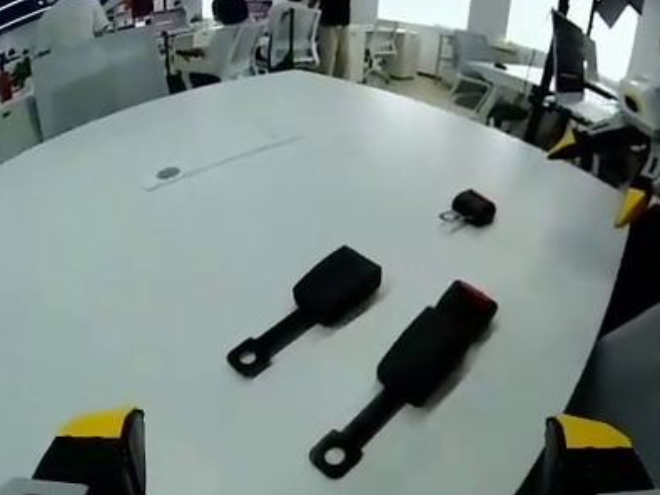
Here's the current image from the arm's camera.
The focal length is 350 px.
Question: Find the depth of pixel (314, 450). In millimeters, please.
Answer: Around 220 millimeters.

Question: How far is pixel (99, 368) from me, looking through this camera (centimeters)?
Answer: Close to 25.8 centimeters.

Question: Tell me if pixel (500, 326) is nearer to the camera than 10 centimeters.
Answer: Nope

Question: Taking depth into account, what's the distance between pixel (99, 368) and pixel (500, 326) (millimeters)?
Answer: Best guess: 377 millimeters.

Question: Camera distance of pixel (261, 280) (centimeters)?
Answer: Its depth is about 35.1 centimeters.

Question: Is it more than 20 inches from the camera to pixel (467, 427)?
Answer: Nope

